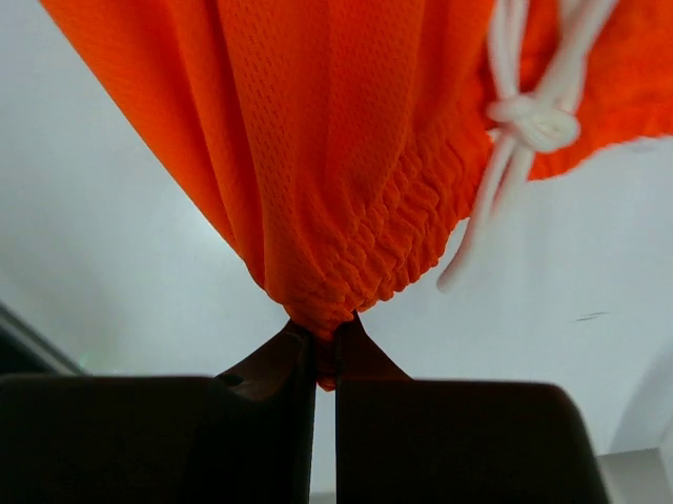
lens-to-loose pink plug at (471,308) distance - Loose pink plug not visible
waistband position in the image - (394,247)
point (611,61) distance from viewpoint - 15.1cm
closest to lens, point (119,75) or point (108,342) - Point (119,75)
